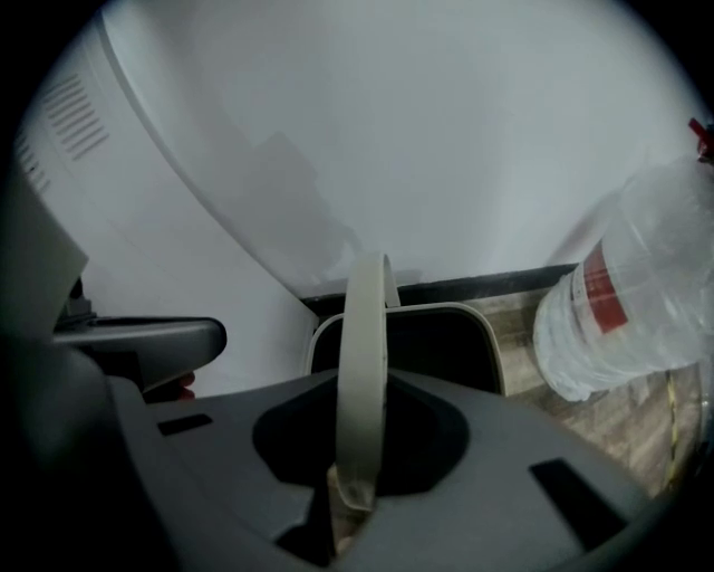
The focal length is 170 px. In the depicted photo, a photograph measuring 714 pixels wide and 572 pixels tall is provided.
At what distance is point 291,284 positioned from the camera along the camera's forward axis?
0.358m

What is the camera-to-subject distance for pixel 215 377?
0.176 m

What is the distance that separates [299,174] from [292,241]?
113 millimetres

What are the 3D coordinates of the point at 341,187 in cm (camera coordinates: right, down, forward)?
(-2.3, -11.8, 18.4)

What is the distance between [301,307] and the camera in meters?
0.407

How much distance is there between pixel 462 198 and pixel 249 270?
346 millimetres

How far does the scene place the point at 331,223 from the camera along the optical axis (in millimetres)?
230

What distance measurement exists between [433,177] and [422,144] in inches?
1.61

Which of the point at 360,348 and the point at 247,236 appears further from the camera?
the point at 247,236

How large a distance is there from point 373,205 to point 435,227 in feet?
0.326

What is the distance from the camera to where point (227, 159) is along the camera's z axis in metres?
0.136

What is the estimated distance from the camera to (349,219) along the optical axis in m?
0.224

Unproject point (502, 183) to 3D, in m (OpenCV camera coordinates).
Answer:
(0.182, -0.131, 0.158)

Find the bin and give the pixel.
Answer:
(446,342)

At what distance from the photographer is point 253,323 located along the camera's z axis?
26.1 centimetres

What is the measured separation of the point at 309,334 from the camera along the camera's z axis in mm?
429

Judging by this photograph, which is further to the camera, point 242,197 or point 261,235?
point 261,235

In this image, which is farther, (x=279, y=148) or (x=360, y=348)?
(x=279, y=148)
